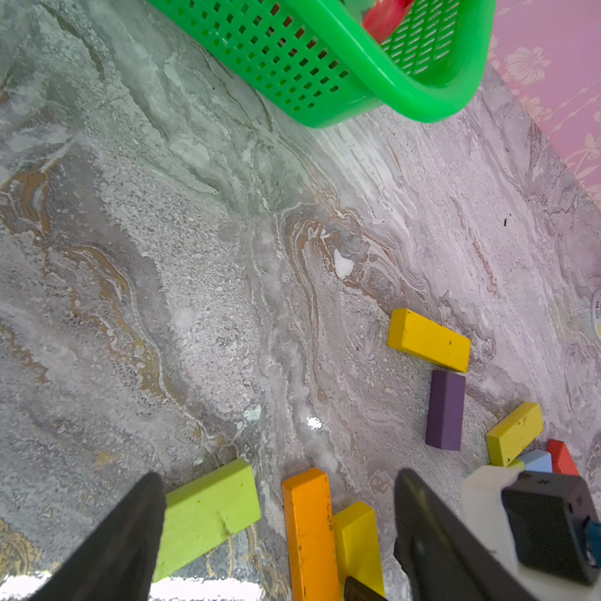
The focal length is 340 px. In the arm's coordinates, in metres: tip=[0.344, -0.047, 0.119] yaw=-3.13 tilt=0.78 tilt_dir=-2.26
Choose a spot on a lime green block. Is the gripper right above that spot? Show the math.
Lime green block: pixel (208, 512)
Where the gripper would land: (176, 412)
Error right in the image ~ 0.013 m
Error up in the image ~ -0.046 m
Image right, in the arm's axes = (cos(yaw), sin(yaw)) = (cos(-3.13), sin(-3.13)) = (-1.000, -0.012)
Image up, in the arm's axes = (-sin(yaw), cos(yaw)) = (0.012, -1.000)
Move = error right * image right + error up * image up = 0.013 * (-1.000, -0.012) + (-0.046) * (0.012, -1.000) = (-0.014, 0.046) m
Target = tip + move = (0.344, -0.047) + (-0.014, 0.046) = (0.330, -0.001) m
Distance to move = sqrt((-0.014)**2 + 0.046**2) = 0.048 m
Lined up (within 0.02 m)? 0.048 >= 0.02, so no
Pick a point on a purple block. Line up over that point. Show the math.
Purple block: pixel (446, 411)
Where the gripper would land: (176, 412)
Error right in the image ~ 0.222 m
Error up in the image ~ -0.024 m
Image right, in the arm's axes = (cos(yaw), sin(yaw)) = (cos(-3.13), sin(-3.13)) = (-1.000, -0.012)
Image up, in the arm's axes = (-sin(yaw), cos(yaw)) = (0.012, -1.000)
Move = error right * image right + error up * image up = 0.222 * (-1.000, -0.012) + (-0.024) * (0.012, -1.000) = (-0.222, 0.021) m
Target = tip + move = (0.344, -0.047) + (-0.222, 0.021) = (0.122, -0.026) m
Distance to move = sqrt((-0.222)**2 + 0.021**2) = 0.223 m
Already lined up (within 0.02 m)? 0.223 >= 0.02, so no
